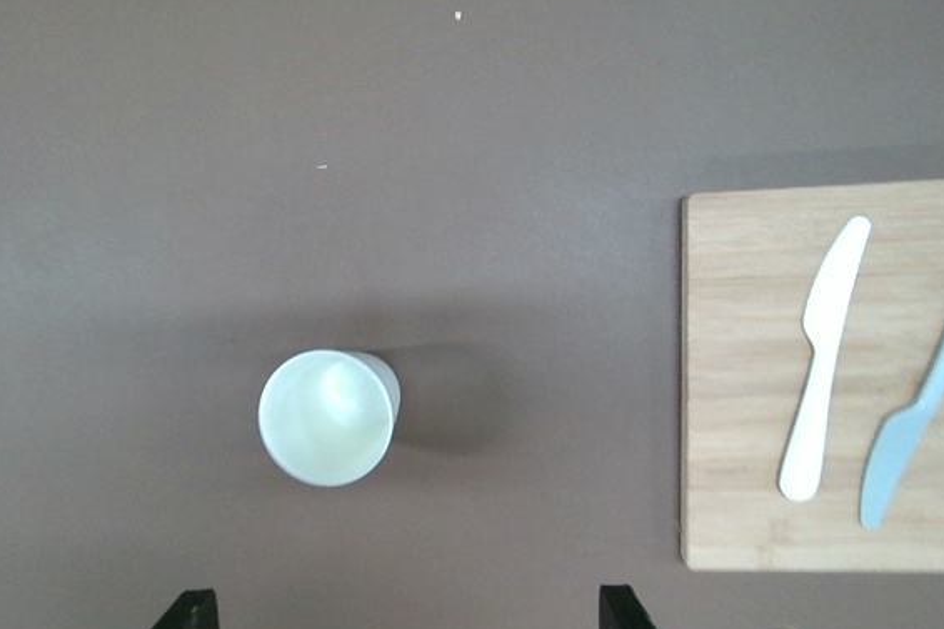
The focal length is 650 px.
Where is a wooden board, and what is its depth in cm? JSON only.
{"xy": [756, 246], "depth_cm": 38.5}
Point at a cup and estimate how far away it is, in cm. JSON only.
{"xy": [331, 401], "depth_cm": 43.0}
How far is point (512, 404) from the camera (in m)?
0.43
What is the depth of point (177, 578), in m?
0.47
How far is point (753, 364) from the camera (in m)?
0.39
